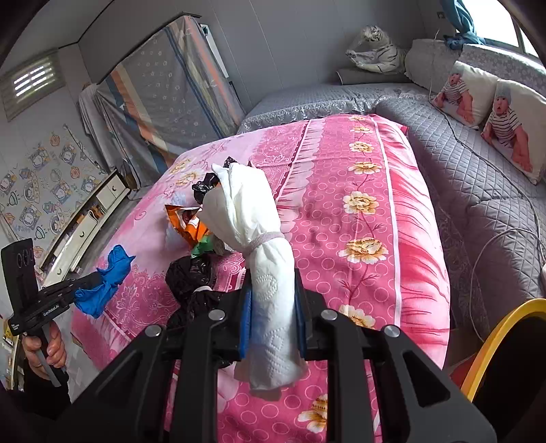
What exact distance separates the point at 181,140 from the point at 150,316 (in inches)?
84.17

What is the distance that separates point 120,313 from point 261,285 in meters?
0.326

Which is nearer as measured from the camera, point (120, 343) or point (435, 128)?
point (120, 343)

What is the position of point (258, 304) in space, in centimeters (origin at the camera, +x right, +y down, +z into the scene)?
(-0.7, 3.9, 9.4)

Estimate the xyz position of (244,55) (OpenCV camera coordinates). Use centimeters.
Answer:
(-30.1, -176.3, 169.6)

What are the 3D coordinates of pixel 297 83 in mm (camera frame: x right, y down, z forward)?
(260, -1471, 1875)

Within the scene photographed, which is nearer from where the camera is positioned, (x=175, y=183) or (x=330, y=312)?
(x=330, y=312)

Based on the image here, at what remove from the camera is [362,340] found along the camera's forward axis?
2.66 inches

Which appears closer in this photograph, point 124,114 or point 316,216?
point 316,216

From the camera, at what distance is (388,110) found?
881 millimetres

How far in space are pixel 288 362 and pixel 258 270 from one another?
0.049 m

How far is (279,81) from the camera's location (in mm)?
1892

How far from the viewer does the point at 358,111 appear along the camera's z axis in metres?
1.113

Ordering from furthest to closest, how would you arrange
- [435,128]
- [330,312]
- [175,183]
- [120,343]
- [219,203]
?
[435,128] → [175,183] → [120,343] → [219,203] → [330,312]

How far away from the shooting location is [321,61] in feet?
5.409

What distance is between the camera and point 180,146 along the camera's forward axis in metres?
2.016

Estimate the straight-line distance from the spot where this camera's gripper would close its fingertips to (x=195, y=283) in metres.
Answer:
0.118

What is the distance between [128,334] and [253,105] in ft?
7.899

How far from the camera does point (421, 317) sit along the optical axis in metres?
0.148

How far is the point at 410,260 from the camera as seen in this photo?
0.629 feet

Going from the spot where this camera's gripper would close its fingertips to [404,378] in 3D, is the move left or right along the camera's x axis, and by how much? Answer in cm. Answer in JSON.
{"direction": "right", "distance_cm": 3.9}

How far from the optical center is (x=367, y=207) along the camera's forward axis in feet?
0.856

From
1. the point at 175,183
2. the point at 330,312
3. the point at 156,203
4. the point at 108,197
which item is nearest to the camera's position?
the point at 330,312

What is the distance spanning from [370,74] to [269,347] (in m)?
2.116

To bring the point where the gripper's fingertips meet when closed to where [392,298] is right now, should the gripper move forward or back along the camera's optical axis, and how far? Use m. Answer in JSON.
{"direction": "forward", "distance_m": 0.038}

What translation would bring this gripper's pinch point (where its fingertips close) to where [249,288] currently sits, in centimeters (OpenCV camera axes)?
(-1.3, -0.3, -3.0)

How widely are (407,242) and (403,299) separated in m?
0.075
